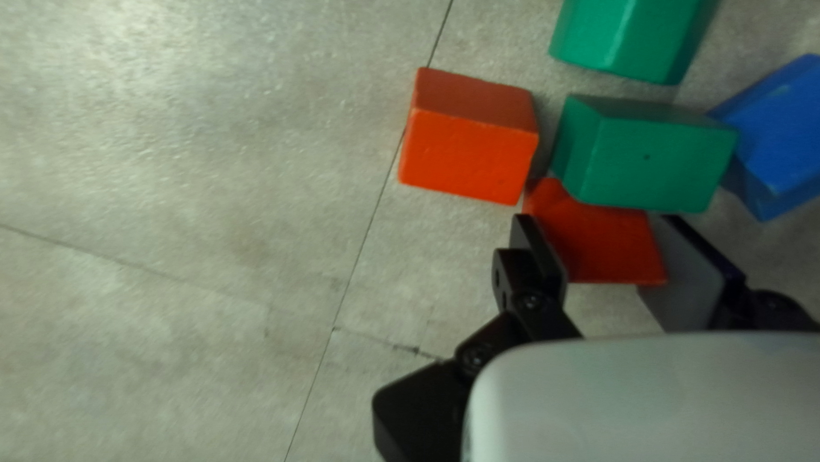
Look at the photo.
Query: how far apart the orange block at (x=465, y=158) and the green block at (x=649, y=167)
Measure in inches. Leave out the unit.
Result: 2.1
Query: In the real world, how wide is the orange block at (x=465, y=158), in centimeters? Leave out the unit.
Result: 3.9
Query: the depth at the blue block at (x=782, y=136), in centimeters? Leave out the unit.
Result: 13.4
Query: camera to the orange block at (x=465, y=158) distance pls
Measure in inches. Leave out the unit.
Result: 5.5
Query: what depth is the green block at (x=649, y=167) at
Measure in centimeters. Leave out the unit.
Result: 13.3
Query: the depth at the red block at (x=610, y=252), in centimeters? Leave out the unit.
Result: 15.0
